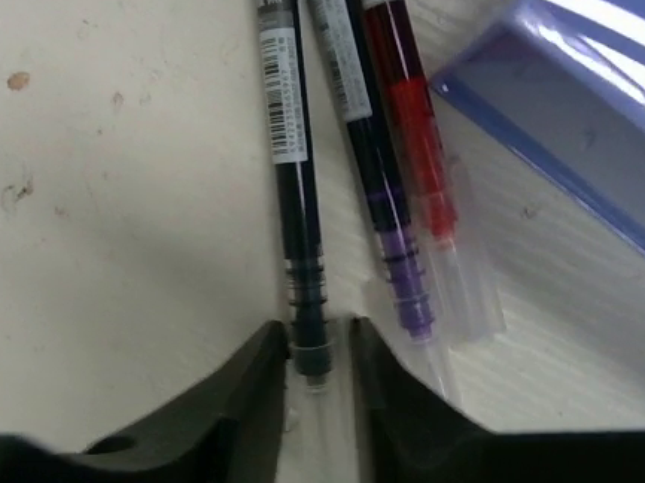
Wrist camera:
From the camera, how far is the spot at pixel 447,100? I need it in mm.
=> About 140 mm.
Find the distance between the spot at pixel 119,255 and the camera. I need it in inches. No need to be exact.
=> It's about 6 in away.
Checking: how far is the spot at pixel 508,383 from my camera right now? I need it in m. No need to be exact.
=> The camera is 0.15 m from the spot at pixel 508,383.
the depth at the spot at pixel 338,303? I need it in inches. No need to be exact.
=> Roughly 6 in from the viewpoint.
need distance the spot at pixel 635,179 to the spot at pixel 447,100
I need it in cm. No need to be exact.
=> My estimate is 5 cm.
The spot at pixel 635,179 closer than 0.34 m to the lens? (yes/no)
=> yes
